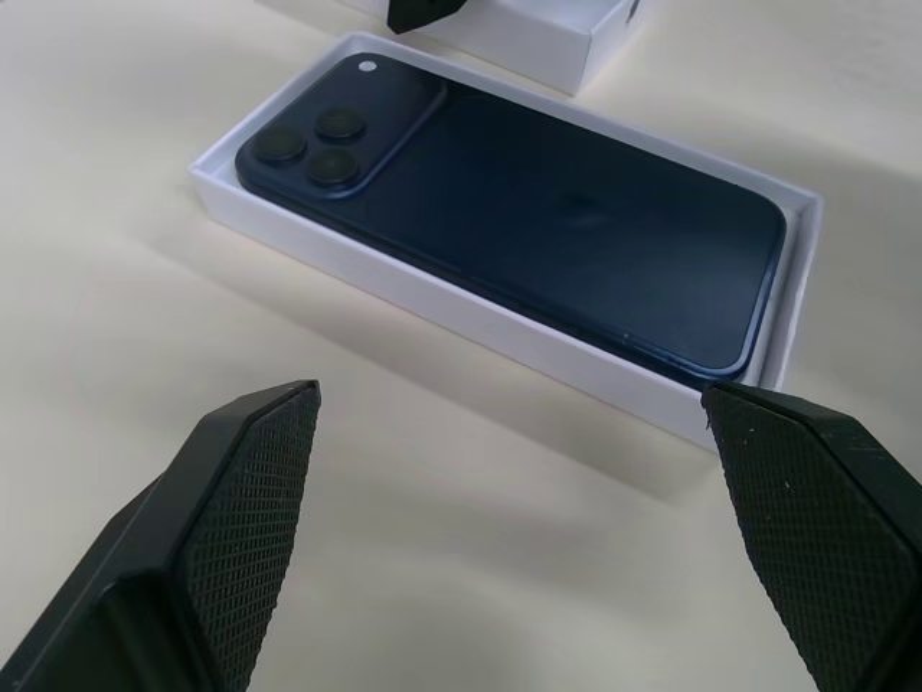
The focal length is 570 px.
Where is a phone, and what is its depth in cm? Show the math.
Position in the image: (641, 255)
Edges: (287, 108), (763, 306)
Apparent size = sqrt((763 - 287)**2 + (306 - 108)**2) = 516 px
Actual size ~ 14.7 cm
Depth = focal length * actual size / apparent size = 570 * 14.7 / 516 = 16.2 cm
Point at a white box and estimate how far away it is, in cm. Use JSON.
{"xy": [571, 361], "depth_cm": 13.9}
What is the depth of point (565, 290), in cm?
14.6
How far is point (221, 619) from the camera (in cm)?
6.4
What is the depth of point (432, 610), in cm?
11.0
